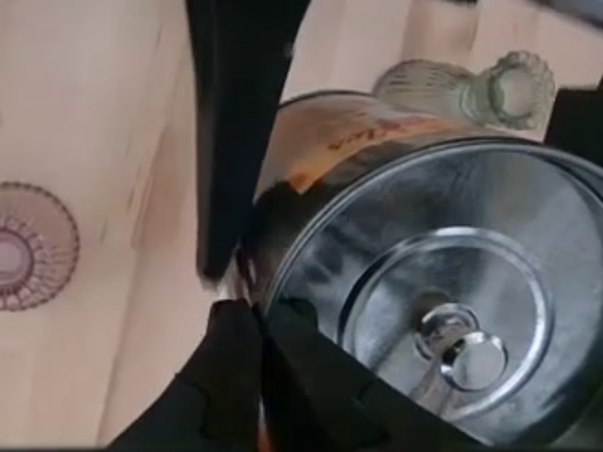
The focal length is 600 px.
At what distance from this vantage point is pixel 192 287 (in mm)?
342

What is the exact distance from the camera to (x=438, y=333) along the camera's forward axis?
4.49 inches

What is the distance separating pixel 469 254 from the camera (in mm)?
116

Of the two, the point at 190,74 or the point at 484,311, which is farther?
the point at 190,74

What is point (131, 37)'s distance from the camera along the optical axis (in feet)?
1.062

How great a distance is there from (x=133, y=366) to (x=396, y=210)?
10.29 inches

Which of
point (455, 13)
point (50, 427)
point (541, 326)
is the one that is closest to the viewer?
point (541, 326)

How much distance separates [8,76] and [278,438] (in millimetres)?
284

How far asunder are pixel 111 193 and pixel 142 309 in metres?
0.069

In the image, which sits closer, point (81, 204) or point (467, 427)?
point (467, 427)

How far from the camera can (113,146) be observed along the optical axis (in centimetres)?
32.2

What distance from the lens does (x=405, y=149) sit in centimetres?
10.5

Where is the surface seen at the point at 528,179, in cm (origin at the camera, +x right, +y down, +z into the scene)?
(4.0, -0.8, 11.5)

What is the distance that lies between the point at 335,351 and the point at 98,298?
10.49 inches

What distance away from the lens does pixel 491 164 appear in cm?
11.1

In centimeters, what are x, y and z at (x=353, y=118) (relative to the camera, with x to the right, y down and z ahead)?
(1.0, -2.3, 12.9)

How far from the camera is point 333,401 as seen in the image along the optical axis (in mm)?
70

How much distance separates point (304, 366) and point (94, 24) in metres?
0.292

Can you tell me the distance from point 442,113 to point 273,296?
0.278m

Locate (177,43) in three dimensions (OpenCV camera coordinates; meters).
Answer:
(-0.071, -0.105, 0.334)

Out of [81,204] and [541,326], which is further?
[81,204]

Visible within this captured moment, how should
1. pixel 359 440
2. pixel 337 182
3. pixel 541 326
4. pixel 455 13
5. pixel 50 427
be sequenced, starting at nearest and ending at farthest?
pixel 359 440
pixel 337 182
pixel 541 326
pixel 50 427
pixel 455 13

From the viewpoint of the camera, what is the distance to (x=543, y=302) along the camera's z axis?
0.125 m
